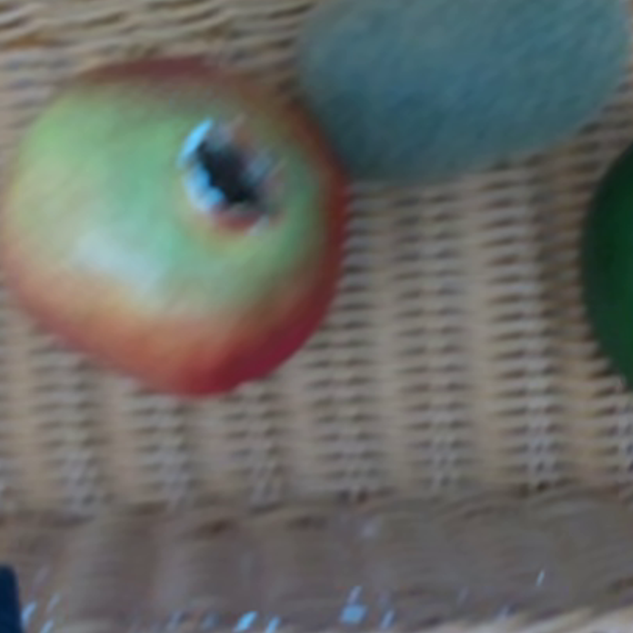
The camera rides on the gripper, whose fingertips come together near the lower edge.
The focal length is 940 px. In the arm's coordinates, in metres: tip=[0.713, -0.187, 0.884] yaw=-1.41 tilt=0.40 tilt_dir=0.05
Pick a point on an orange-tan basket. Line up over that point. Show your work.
Orange-tan basket: pixel (446, 494)
Spot straight below the gripper: (310, 483)
Error right in the picture ≈ 0.037 m
Error up in the picture ≈ -0.004 m
Picture right, in the arm's axes = (cos(yaw), sin(yaw)) = (cos(-1.41), sin(-1.41)) = (0.160, -0.987)
Picture up, in the arm's axes = (-sin(yaw), cos(yaw)) = (0.987, 0.160)
Move = error right * picture right + error up * picture up = 0.037 * (0.160, -0.987) + (-0.004) * (0.987, 0.160) = (0.002, -0.037) m
Goal = tip + move = (0.713, -0.187) + (0.002, -0.037) = (0.715, -0.224) m
Length of the move = sqrt(0.002^2 + (-0.037)^2) = 0.037 m
Lined up already (within 0.02 m)? 0.037 >= 0.02, so no
